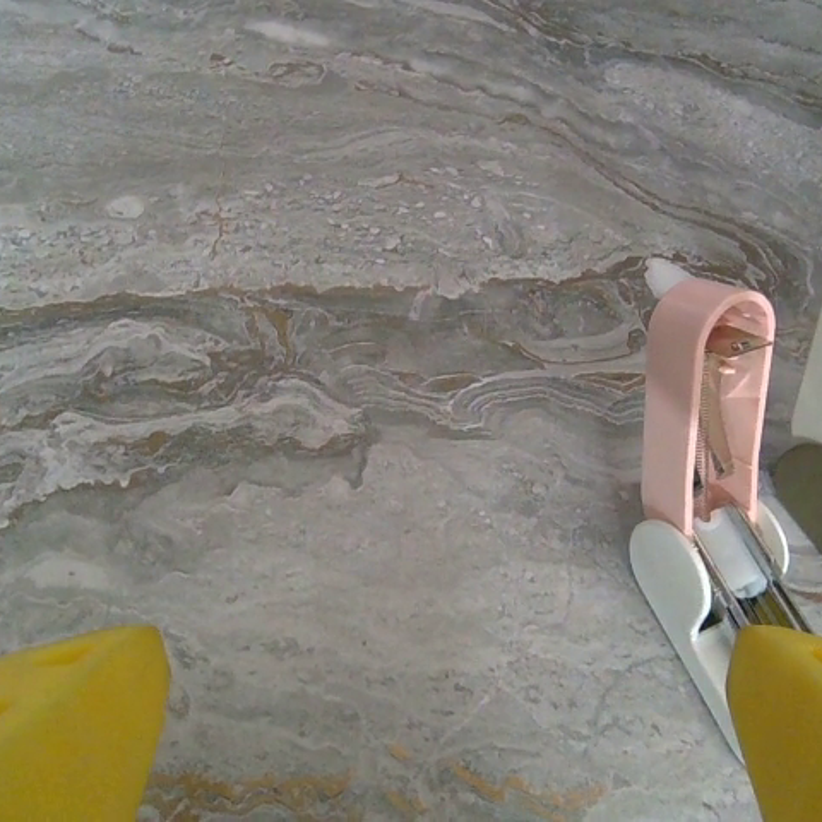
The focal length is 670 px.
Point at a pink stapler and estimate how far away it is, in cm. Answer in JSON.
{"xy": [709, 547], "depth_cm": 15.7}
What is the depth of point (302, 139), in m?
0.237
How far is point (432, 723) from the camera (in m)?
0.146
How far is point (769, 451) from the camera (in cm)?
20.1
